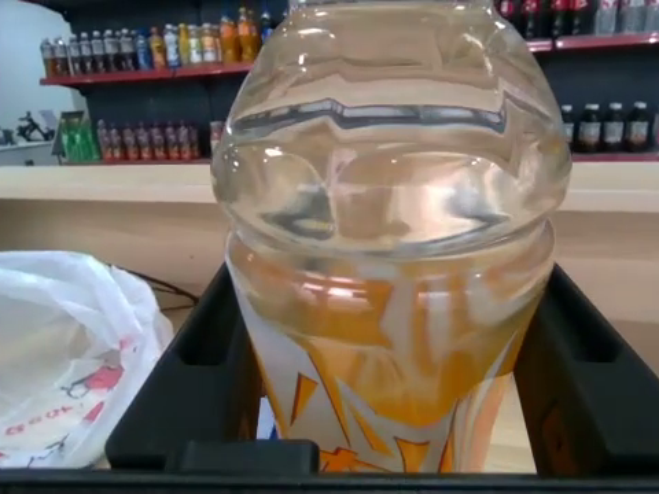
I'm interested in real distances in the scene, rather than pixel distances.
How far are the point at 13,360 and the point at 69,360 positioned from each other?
0.173ft

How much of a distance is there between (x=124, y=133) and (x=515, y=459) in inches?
95.88

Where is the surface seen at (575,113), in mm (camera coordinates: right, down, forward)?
(1010, -549, 1769)

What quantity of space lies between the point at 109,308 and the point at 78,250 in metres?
0.279

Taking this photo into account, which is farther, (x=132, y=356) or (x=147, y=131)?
(x=147, y=131)

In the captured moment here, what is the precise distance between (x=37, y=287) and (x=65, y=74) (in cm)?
226.4

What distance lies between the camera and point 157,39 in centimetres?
214.9

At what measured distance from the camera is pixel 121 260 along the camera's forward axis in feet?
2.289

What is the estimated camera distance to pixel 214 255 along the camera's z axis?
64.4cm

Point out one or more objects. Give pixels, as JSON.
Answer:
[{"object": "bottle", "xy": [386, 206]}]

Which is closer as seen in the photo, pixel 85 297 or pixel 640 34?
pixel 85 297

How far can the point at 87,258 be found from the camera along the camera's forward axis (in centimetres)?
49.6

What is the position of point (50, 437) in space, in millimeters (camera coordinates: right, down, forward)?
(-245, 167, 402)

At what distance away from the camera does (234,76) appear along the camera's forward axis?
2.129m

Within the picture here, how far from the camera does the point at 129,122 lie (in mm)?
2409

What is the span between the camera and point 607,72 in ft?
5.589

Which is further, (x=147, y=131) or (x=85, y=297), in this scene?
(x=147, y=131)

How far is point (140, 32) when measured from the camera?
2184 millimetres
